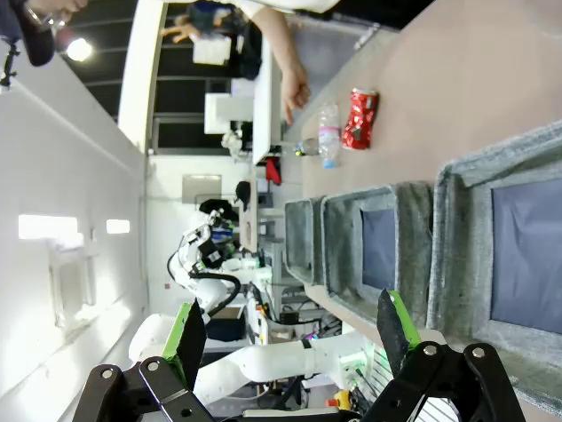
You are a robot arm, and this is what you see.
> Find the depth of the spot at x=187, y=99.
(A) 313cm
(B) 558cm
B
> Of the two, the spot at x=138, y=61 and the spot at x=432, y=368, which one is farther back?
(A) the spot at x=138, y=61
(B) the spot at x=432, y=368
A
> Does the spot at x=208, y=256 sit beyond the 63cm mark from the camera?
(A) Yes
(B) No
A
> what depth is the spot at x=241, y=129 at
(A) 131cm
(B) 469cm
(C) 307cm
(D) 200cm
B
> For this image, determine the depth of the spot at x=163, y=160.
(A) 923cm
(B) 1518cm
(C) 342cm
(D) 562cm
D
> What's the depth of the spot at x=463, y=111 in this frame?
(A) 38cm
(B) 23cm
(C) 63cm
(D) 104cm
A
